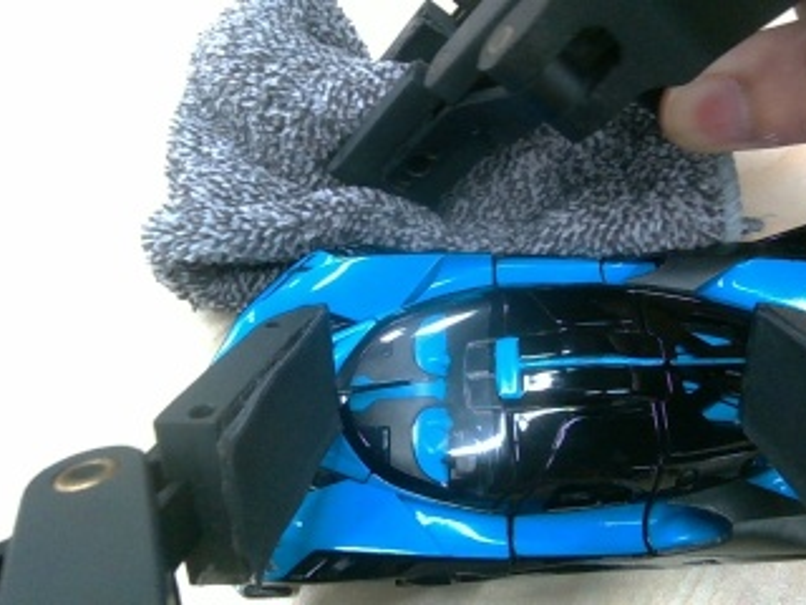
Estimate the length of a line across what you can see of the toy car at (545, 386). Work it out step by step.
True size ≈ 6.1 cm
Endpoints: (538, 258), (555, 570)
Size in the image = √((555 - 538)² + (570 - 258)²) = 312 px
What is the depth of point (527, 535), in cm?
9.3
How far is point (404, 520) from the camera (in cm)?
9.3
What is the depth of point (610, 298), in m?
0.108
